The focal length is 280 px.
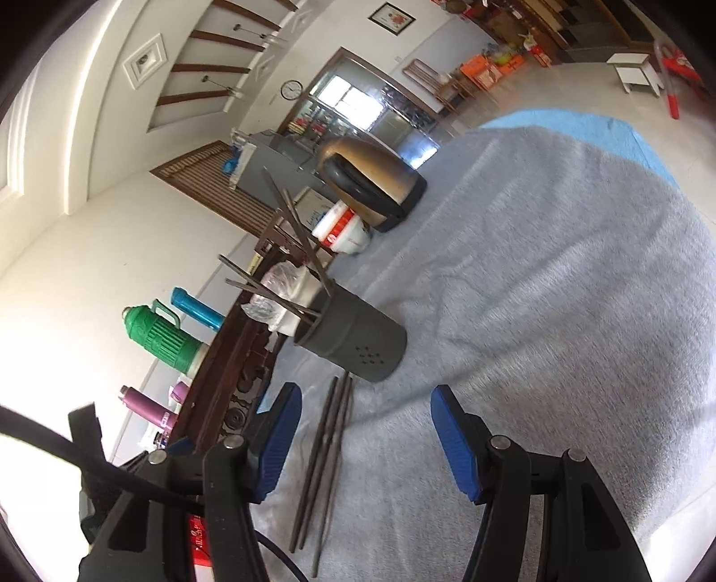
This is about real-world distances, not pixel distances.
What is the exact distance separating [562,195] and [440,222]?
8.02 inches

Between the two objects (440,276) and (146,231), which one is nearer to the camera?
(440,276)

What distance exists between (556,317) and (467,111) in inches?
151.13

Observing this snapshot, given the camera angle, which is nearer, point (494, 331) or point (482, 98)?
point (494, 331)

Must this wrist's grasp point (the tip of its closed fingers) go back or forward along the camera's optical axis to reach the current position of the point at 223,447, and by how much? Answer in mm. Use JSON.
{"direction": "back", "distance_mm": 58}

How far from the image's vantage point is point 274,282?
60.5cm

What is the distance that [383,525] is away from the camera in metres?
0.18

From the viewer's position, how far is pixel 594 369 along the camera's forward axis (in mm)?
113

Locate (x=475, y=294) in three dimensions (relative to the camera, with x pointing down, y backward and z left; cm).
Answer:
(-1.9, -23.9, -10.4)

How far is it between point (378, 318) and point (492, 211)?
0.18 metres

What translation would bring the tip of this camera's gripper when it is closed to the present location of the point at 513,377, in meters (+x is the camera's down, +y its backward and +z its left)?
(0.005, -0.033, -0.100)

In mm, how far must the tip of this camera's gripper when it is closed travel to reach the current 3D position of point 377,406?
161

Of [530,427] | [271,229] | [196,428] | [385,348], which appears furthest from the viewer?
[271,229]

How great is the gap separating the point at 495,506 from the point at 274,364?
82.4 centimetres

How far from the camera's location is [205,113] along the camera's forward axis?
245.4cm

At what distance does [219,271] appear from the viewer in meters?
2.07

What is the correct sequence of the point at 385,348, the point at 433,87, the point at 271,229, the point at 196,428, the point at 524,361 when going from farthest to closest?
the point at 433,87
the point at 271,229
the point at 196,428
the point at 385,348
the point at 524,361

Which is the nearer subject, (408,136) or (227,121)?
(227,121)

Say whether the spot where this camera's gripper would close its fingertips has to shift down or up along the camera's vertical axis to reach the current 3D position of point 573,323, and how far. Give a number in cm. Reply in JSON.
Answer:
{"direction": "up", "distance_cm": 3.1}

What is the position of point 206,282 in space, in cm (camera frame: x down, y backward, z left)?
(-26.6, -192.9, 125.0)

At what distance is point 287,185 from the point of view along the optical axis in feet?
9.00

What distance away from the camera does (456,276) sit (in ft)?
0.90

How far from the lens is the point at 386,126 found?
13.005ft

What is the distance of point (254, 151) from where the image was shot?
8.073 ft

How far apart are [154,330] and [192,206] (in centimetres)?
220.6

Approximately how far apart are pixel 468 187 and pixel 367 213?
232 millimetres

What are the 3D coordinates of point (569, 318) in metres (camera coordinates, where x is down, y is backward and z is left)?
(0.002, -0.144, -0.136)
